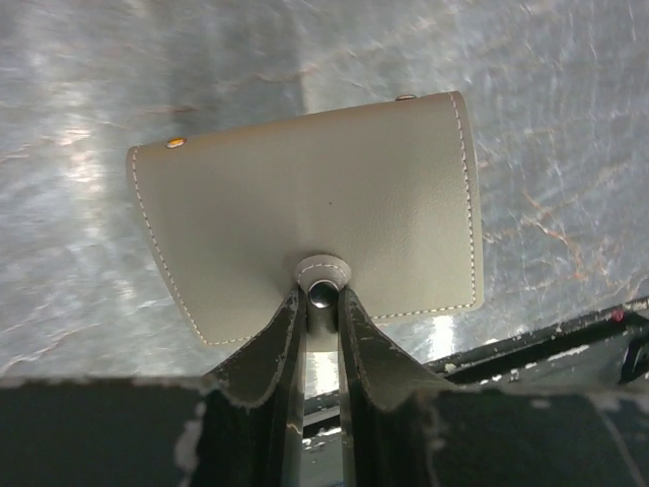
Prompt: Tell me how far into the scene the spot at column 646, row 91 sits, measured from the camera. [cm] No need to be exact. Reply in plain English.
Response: Roughly 28 cm from the viewpoint.

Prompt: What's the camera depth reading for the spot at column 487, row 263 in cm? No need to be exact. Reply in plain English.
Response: Depth: 30 cm.

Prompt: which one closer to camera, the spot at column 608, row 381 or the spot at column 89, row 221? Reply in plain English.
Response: It's the spot at column 89, row 221.

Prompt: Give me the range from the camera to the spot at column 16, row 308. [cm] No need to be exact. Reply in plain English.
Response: The camera is 21 cm from the spot at column 16, row 308.

